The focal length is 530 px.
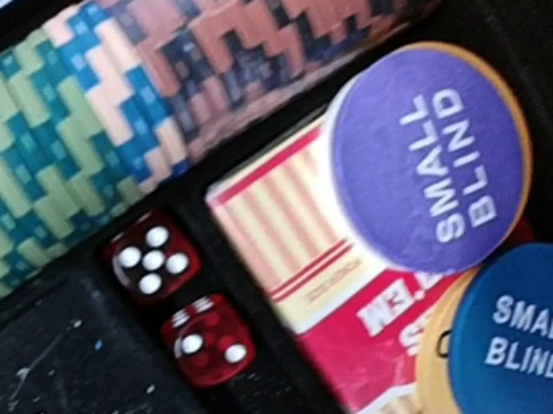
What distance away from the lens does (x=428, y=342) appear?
0.375 feet

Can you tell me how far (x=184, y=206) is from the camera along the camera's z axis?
10.8 cm

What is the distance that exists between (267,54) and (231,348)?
6.0 centimetres

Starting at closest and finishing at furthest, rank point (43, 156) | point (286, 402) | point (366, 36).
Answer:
point (43, 156)
point (366, 36)
point (286, 402)

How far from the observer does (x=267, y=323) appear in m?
0.117

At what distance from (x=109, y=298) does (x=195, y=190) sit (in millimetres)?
29

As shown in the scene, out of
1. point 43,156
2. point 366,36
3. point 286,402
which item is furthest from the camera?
point 286,402

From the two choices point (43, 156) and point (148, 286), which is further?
point (148, 286)

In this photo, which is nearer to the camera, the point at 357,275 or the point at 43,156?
the point at 43,156

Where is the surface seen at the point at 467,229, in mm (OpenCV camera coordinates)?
(40, 4, 107)

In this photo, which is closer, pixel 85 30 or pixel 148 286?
pixel 85 30

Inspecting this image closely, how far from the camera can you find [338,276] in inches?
4.38

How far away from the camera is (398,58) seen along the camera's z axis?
0.104 meters

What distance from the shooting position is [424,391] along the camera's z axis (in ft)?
0.373

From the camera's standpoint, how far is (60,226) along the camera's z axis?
0.279 feet

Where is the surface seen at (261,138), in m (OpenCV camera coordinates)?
(-0.003, -0.014, 0.111)

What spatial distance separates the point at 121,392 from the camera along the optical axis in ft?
0.386

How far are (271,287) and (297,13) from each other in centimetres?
5.4

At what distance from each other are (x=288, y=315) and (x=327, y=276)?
0.038ft

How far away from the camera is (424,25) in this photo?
11.8 centimetres

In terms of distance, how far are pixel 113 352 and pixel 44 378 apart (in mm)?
18

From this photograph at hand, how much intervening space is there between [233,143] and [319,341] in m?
0.045

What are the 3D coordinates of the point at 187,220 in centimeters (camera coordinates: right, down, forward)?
(-1.8, 0.3, 10.9)
